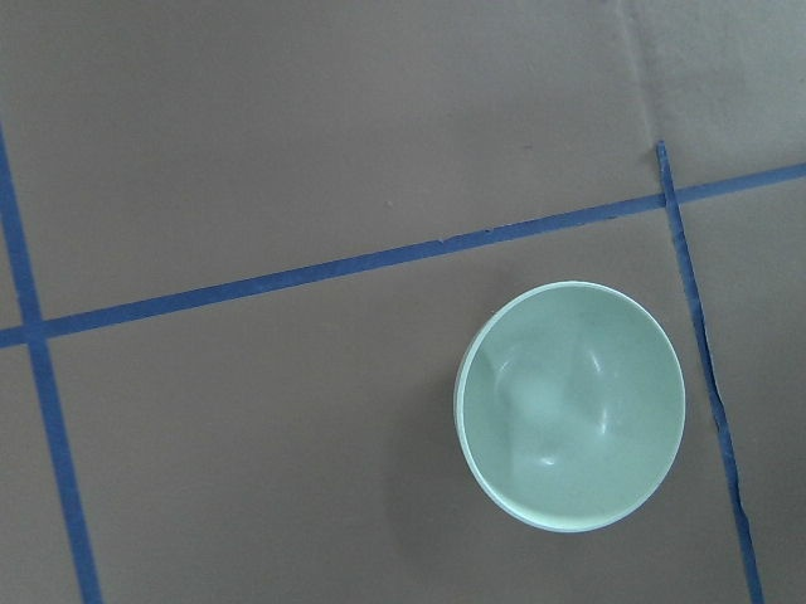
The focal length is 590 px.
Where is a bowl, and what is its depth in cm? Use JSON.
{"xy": [569, 397], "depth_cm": 36.8}
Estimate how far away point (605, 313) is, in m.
0.345
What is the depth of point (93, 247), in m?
0.324
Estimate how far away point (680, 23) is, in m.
0.408
